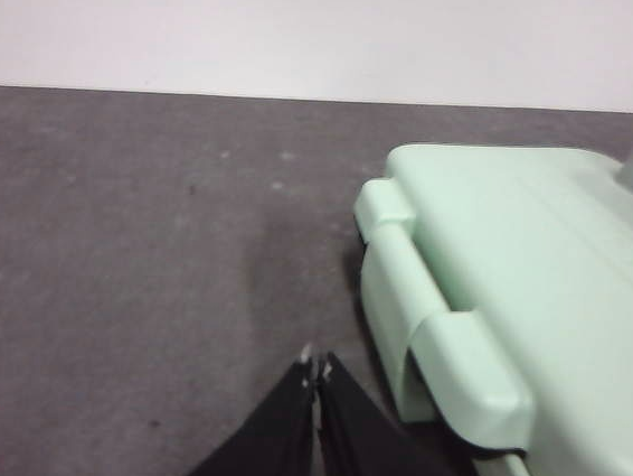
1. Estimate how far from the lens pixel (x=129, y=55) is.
~63.1 cm
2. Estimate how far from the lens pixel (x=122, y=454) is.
~22.4 cm
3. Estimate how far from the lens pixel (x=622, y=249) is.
~24.2 cm
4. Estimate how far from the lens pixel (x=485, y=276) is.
~21.6 cm
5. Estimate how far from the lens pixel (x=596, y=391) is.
~16.3 cm
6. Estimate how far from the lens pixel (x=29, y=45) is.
~60.9 cm
